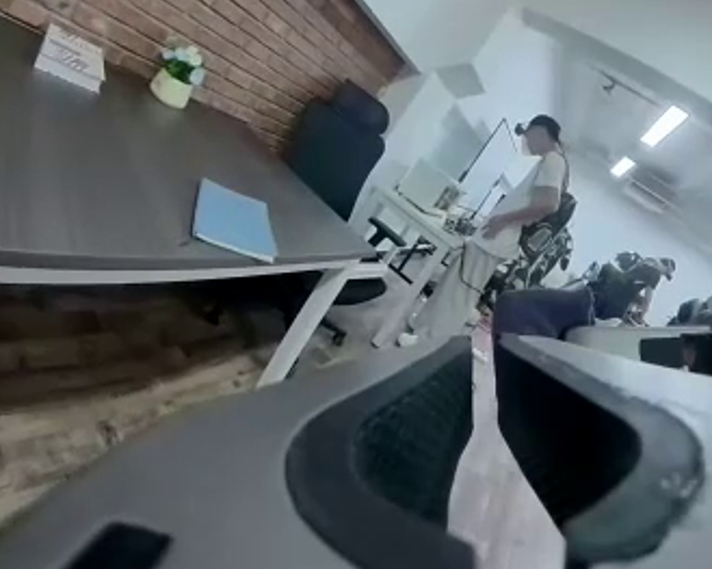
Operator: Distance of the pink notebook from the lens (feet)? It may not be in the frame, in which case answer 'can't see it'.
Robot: can't see it
Operator: Find the light-blue notebook and give the pixel. It may not be in the frame, in which case answer 'can't see it'.
Robot: (234, 217)
